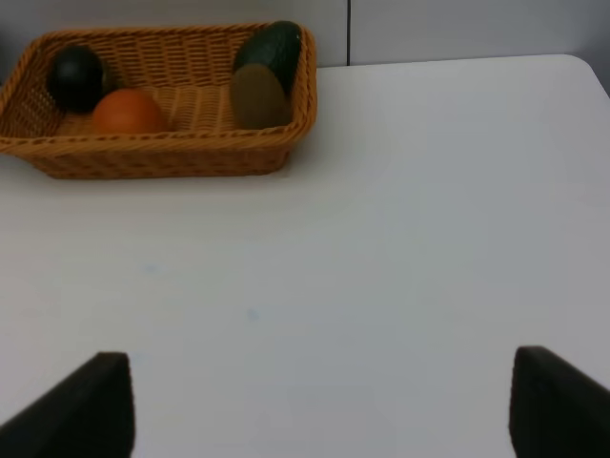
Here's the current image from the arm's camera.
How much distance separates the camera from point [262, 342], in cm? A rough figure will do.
Depth: 43 cm.
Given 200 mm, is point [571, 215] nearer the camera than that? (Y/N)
N
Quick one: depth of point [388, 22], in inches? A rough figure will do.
It's roughly 25 in from the lens.
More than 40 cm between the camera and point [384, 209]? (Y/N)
Y
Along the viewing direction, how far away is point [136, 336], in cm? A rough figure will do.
It's roughly 44 cm from the lens.
